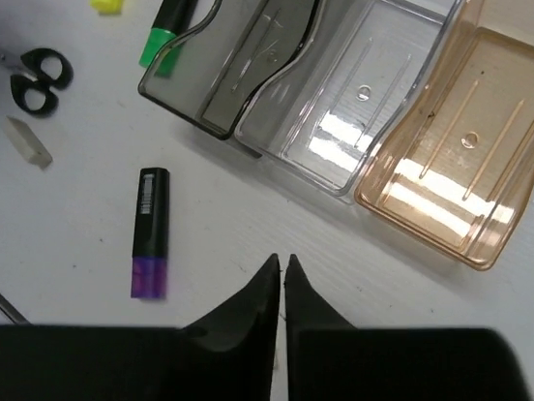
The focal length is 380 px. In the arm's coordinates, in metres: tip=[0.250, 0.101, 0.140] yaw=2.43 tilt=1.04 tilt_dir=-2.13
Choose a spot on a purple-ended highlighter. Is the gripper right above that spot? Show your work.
Purple-ended highlighter: pixel (149, 254)
Where the gripper would land: (335, 267)
Offset right in the image ≈ -0.145 m
Offset up in the image ≈ 0.009 m
Image right, in the arm's axes = (cos(yaw), sin(yaw)) = (cos(2.43), sin(2.43)) = (-0.757, 0.653)
Image up, in the arm's axes = (-sin(yaw), cos(yaw)) = (-0.653, -0.757)
Move = offset right × image right + offset up × image up = -0.145 × (-0.757, 0.653) + 0.009 × (-0.653, -0.757) = (0.104, -0.101) m
Target = tip + move = (0.250, 0.101) + (0.104, -0.101) = (0.354, 0.000) m
Length of the move = √(0.104² + (-0.101)²) = 0.145 m
Lined up (within 0.02 m)? 0.145 ≥ 0.02, so no
